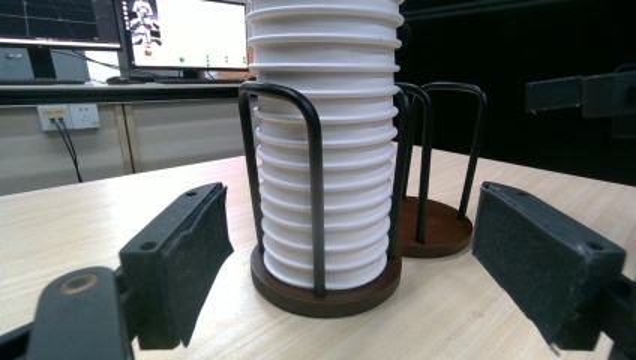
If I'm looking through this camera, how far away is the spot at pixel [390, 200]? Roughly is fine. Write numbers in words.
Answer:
twenty-one centimetres
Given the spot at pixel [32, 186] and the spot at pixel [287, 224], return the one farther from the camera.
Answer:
the spot at pixel [32, 186]
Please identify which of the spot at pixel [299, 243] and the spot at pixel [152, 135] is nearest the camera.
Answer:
the spot at pixel [299, 243]
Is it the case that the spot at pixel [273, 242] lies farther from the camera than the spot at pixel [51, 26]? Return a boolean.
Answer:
false
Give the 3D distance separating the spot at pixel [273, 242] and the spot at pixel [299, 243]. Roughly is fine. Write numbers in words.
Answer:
two centimetres
